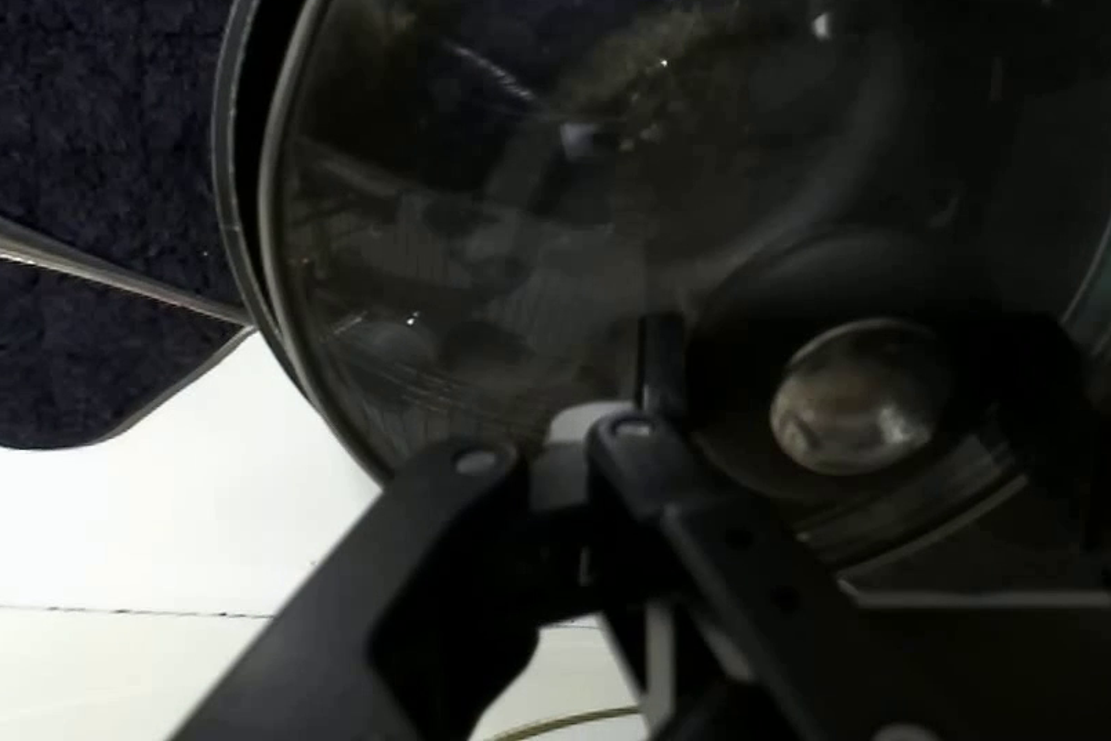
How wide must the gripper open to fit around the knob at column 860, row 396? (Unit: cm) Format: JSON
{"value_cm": 3.1}
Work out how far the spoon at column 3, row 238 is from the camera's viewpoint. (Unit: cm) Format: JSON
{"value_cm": 28.6}
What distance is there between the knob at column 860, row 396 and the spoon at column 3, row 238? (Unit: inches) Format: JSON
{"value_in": 9.9}
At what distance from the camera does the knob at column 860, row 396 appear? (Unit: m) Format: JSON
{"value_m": 0.164}
